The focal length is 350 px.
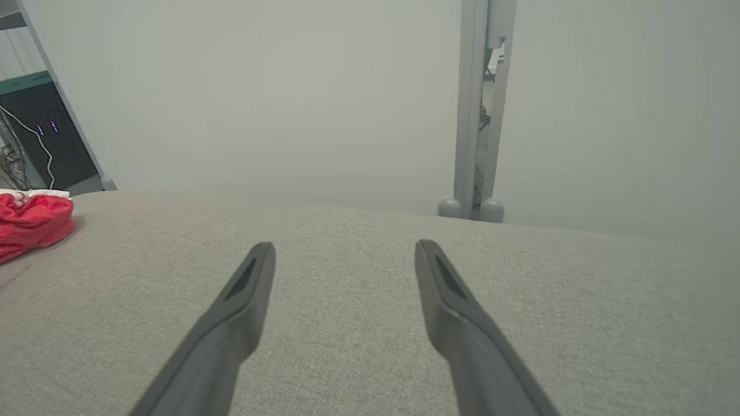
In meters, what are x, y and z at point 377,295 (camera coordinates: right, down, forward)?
(0.005, 0.064, 0.254)

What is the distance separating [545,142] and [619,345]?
41.3 centimetres

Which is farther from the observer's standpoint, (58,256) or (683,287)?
(58,256)

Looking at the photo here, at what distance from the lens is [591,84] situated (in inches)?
19.98

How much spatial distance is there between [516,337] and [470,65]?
43.9cm

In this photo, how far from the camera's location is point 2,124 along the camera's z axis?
1217mm

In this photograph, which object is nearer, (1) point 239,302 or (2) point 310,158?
(1) point 239,302

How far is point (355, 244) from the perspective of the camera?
1.055 ft

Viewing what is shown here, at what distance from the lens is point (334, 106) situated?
24.78 inches

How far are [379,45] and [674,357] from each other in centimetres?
52.0

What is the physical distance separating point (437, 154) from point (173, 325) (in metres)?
0.490

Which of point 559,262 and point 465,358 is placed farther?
point 559,262

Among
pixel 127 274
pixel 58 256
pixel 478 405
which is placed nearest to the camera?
pixel 478 405

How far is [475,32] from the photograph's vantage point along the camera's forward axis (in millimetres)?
519

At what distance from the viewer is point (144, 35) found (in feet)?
2.220

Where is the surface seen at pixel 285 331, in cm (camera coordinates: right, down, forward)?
(-5.7, 8.3, 22.7)

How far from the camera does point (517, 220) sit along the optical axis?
63.1 cm

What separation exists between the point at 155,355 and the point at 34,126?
5.340 ft

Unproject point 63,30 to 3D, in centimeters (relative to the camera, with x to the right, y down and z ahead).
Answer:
(-69.8, -40.7, 72.9)

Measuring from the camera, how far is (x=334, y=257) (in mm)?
301

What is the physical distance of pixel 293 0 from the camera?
0.568m

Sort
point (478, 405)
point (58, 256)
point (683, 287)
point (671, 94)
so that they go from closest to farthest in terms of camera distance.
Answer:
1. point (478, 405)
2. point (683, 287)
3. point (58, 256)
4. point (671, 94)

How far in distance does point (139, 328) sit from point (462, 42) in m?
0.534
